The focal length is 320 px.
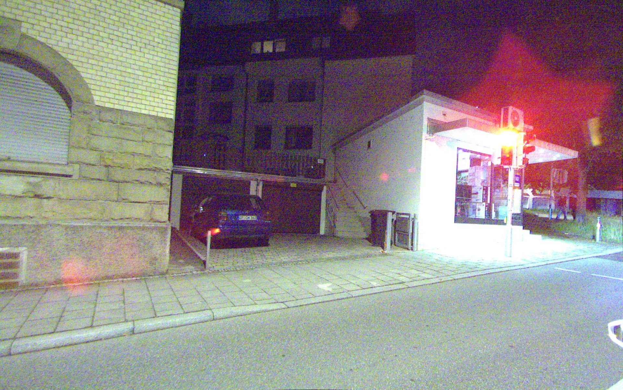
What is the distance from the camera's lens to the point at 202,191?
1216 cm

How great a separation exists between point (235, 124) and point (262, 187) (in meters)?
7.67

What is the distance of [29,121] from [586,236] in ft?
54.5

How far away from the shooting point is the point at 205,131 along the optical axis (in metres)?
19.4

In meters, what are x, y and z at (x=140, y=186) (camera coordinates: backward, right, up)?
(-5.41, -2.94, 0.18)

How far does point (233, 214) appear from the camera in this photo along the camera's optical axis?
26.2 ft

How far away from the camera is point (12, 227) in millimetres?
4571

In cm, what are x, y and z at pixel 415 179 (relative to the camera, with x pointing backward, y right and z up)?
(-907, 289, 49)

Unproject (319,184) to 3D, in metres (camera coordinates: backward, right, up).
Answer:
(-13.61, 0.22, 0.53)

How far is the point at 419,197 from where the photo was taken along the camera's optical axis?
8.96 m

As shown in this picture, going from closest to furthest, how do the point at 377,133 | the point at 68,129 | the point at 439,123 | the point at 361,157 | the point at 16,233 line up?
the point at 16,233
the point at 68,129
the point at 439,123
the point at 377,133
the point at 361,157

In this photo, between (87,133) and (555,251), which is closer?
(87,133)

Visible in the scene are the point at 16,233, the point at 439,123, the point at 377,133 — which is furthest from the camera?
the point at 377,133

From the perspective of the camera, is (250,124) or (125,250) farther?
(250,124)

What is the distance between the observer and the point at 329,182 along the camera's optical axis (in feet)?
53.1

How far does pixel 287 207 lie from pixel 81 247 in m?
8.73

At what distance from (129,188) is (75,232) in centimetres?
97

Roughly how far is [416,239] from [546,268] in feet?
9.78

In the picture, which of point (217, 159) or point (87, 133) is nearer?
point (87, 133)

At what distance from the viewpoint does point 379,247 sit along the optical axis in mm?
8466

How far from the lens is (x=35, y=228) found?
4.67 m

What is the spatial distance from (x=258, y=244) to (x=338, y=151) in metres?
8.58

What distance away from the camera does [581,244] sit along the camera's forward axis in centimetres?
1053
